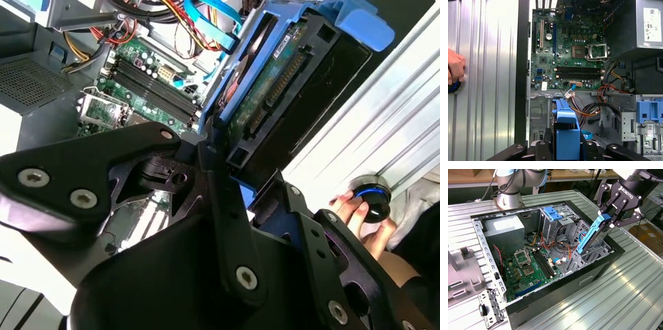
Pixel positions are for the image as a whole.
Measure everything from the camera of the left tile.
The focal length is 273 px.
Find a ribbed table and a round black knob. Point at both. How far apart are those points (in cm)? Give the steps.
Ribbed table: at (387, 109), depth ≈ 39.1 cm
Round black knob: at (372, 199), depth ≈ 41.8 cm
Gap across the image ≈ 13.5 cm
Depth gap = 41.8 − 39.1 = 2.7 cm
Straight-line distance = √(gap across the image² + depth gap²) = √(13.5² + 2.7²) = 13.8 cm
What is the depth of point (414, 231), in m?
0.696
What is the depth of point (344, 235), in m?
0.110
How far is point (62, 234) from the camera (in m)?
0.065
